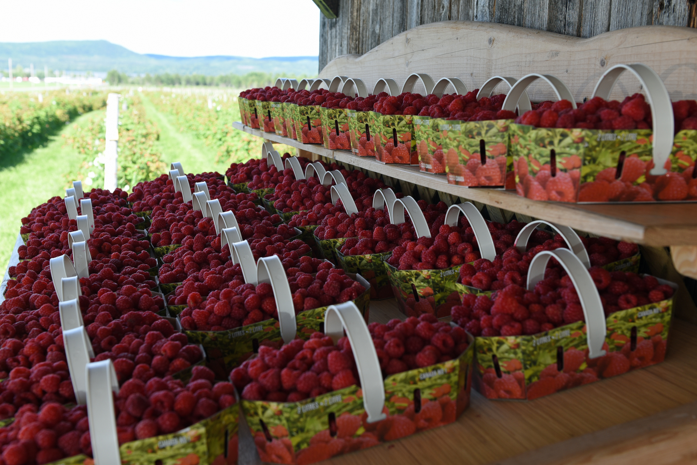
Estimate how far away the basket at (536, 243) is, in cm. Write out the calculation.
Endpoints: (459, 274), (638, 247)
Real size ~ 25.7 cm
Apparent size = sqrt((638 - 459)**2 + (274 - 247)**2) = 181 px
Focal length ~ 880 px
Distance = focal length * real size / apparent size = 880 * 25.7 / 181 = 125.0 cm
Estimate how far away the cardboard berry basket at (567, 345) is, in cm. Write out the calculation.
Endpoints: (474, 373), (669, 326)
Real size ~ 24.1 cm
Apparent size = sqrt((669 - 474)**2 + (373 - 326)**2) = 201 px
Distance = focal length * real size / apparent size = 880 * 24.1 / 201 = 105.5 cm
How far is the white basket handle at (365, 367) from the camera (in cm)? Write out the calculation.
Endpoints: (331, 305), (385, 418)
Real size ~ 13.2 cm
Apparent size = sqrt((385 - 331)**2 + (418 - 305)**2) = 125 px
Distance = focal length * real size / apparent size = 880 * 13.2 / 125 = 92.9 cm
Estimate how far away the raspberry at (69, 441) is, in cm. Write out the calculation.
Endpoints: (70, 430), (70, 456)
Real size ~ 2.3 cm
Apparent size = 456 - 430 = 26 px
Distance = focal length * real size / apparent size = 880 * 2.3 / 26 = 77.8 cm
